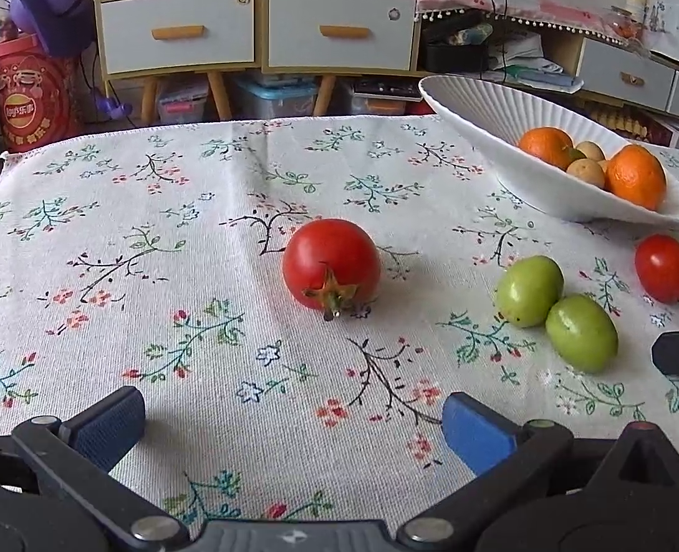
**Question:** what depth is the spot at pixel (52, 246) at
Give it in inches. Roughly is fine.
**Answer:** 8 inches.

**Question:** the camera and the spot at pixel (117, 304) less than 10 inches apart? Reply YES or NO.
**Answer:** YES.

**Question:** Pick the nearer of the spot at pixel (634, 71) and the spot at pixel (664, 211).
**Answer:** The spot at pixel (664, 211).

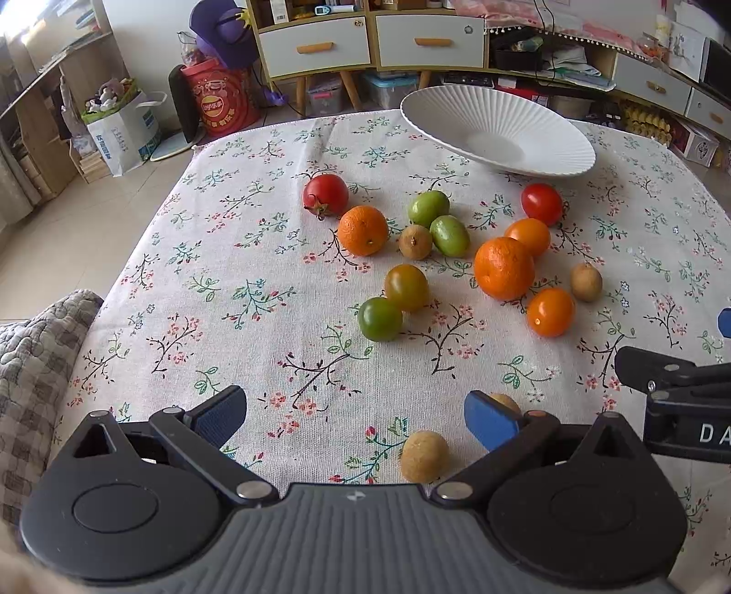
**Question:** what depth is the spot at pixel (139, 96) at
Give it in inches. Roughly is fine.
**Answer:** 40 inches.

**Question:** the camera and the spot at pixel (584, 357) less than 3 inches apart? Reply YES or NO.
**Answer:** NO.

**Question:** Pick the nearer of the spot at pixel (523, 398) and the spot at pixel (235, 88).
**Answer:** The spot at pixel (523, 398).

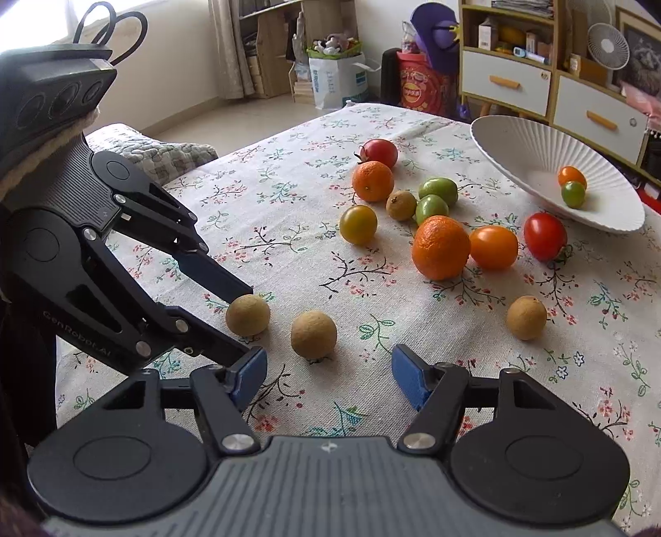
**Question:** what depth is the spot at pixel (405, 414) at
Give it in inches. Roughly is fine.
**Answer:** 5 inches.

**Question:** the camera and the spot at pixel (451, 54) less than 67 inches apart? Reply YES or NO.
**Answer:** YES.

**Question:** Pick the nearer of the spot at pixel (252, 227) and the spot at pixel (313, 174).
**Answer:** The spot at pixel (252, 227).

